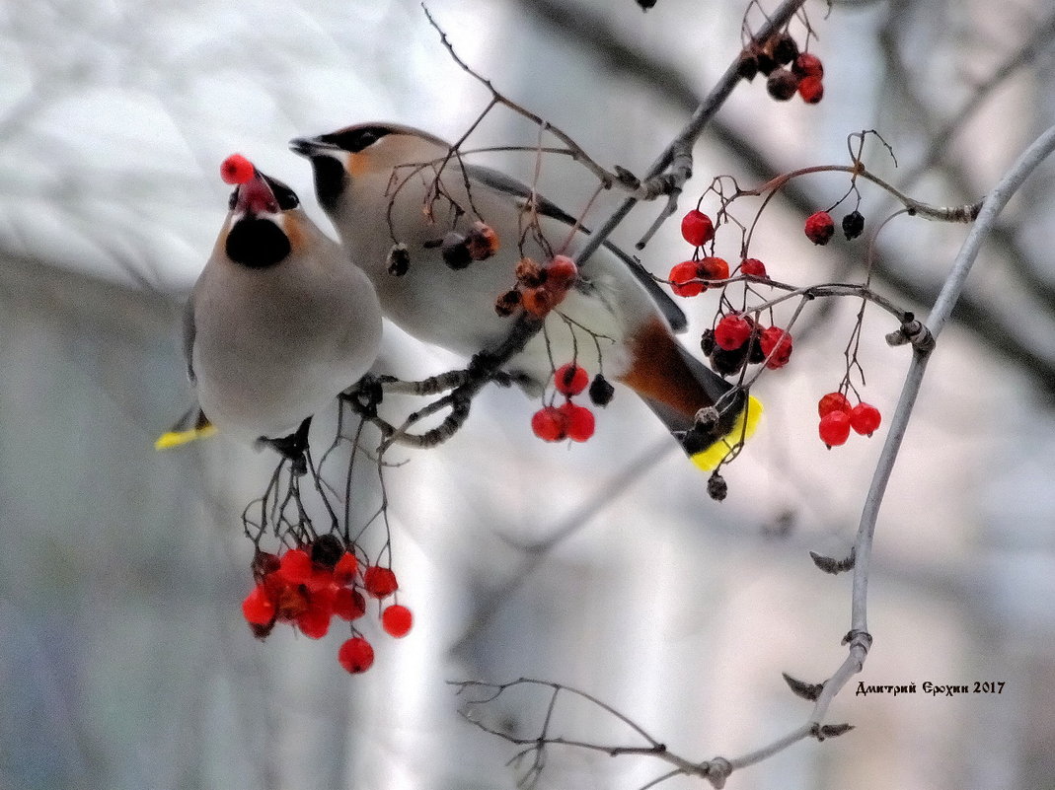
Estimate the camera's range to the surface at (x=224, y=103).
A: 807mm B: 1365mm
A
is the red berry cluster @ (x=322, y=595) closer than 700mm to the camera
A: No B: Yes
B
Is the surface at (x=796, y=90) nearer to the point the photo was taken from than the bird @ (x=457, y=297)?
A: Yes B: No
A
Find the depth of the surface at (x=256, y=200).
A: 276mm B: 507mm
B
How far is the surface at (x=328, y=561) from me, looking through this camera?
A: 255mm B: 129mm C: 503mm D: 994mm
C
